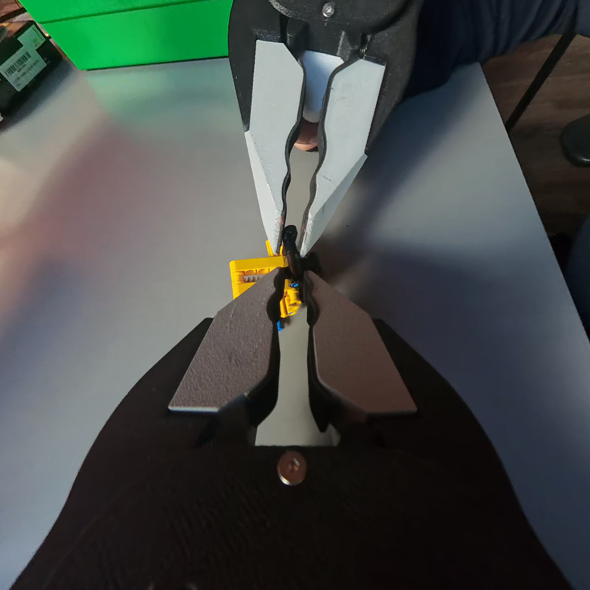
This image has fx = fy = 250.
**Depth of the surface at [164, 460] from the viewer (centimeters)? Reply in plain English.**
The depth is 5.4 cm.

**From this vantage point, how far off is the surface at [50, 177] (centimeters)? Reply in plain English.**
Depth: 27.0 cm.

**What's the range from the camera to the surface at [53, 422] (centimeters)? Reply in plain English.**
Roughly 16.7 cm from the viewpoint.

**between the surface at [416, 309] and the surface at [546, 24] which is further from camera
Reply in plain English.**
The surface at [546, 24], by depth.

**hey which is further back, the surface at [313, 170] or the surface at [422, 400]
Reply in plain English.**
The surface at [313, 170] is more distant.

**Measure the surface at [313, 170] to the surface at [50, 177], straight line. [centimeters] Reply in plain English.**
Around 28.7 cm, point to point.

